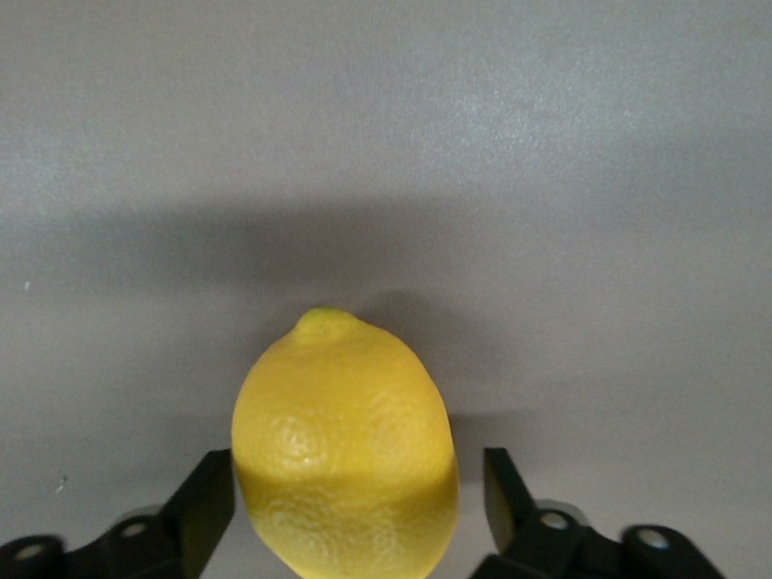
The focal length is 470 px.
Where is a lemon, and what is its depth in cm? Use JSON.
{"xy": [344, 455], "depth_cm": 12.2}
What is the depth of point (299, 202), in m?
0.16
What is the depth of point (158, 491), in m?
0.18
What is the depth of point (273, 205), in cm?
15.8
